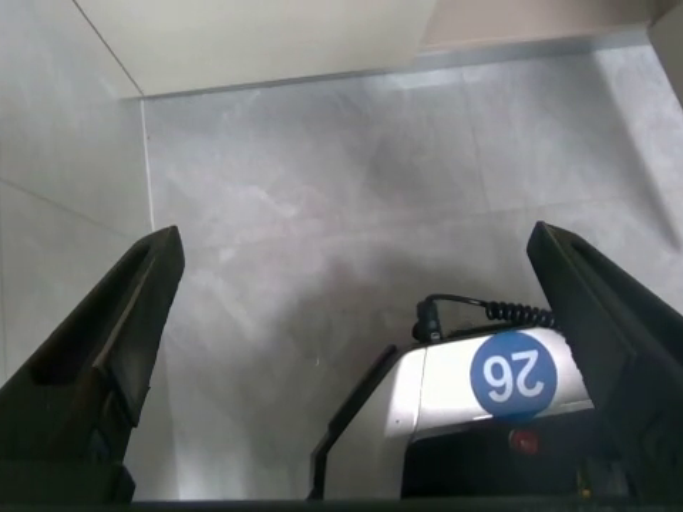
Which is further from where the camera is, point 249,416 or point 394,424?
point 249,416

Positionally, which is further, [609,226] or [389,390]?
[609,226]

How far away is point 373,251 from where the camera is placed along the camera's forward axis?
75.1 centimetres

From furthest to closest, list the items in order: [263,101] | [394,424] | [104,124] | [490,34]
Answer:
[263,101] > [490,34] > [104,124] > [394,424]

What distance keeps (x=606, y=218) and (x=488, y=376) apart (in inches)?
18.21

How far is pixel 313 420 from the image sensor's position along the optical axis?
0.70 metres

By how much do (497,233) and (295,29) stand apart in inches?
17.55

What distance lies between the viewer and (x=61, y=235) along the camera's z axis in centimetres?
45.5

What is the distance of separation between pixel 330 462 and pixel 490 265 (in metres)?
0.43

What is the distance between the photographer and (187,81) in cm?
62.6

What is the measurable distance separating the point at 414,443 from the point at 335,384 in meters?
0.24

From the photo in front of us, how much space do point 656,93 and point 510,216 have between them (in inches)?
14.50

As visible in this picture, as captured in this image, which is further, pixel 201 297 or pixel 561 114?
pixel 561 114

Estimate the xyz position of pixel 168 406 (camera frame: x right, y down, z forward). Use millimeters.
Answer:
(-257, 222, 678)

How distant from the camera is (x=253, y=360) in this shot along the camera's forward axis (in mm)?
706

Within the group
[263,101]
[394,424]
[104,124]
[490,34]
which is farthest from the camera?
[263,101]

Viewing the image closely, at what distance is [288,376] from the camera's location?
2.325 feet

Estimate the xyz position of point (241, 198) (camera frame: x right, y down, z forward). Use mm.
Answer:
(-161, -92, 741)

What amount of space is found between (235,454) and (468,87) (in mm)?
706

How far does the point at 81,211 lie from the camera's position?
1.651ft

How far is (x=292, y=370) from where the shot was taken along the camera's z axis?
710 mm

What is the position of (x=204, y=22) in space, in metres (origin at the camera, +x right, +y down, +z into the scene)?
(-0.154, -0.261, 0.516)

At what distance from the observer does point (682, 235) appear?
0.81 metres
